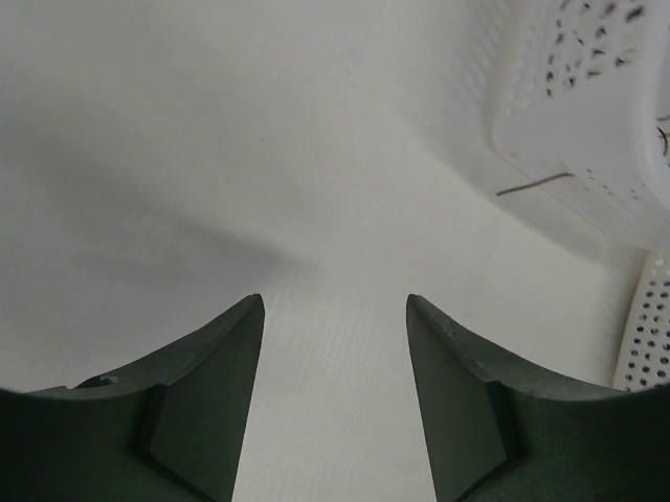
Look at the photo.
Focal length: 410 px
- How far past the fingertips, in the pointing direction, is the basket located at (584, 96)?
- Around 9.5 cm
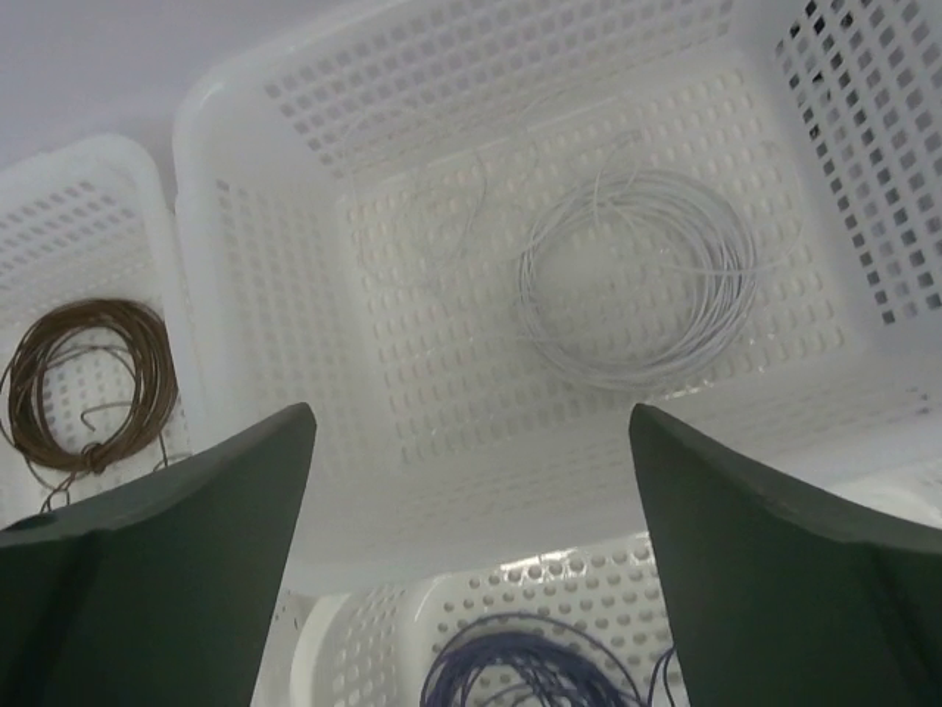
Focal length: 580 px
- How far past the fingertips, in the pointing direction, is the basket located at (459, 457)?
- Around 9.2 cm
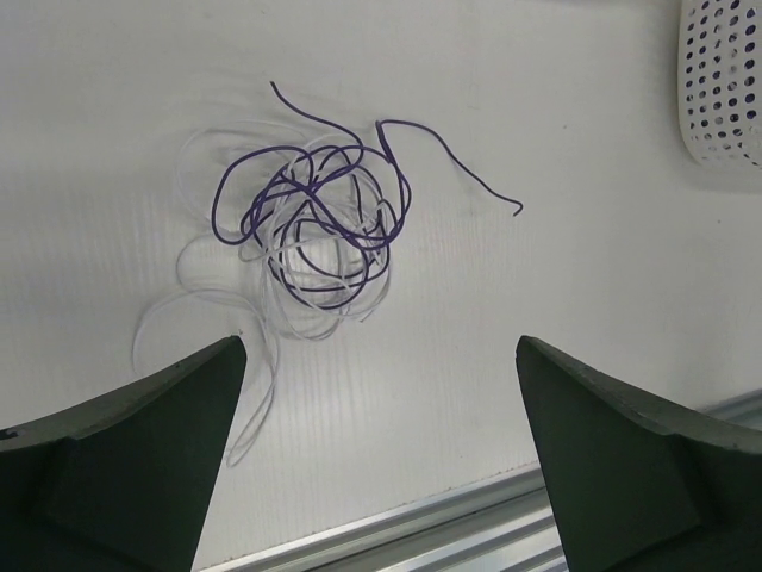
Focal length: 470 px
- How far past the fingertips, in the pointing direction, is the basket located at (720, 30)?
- Around 29.0 cm
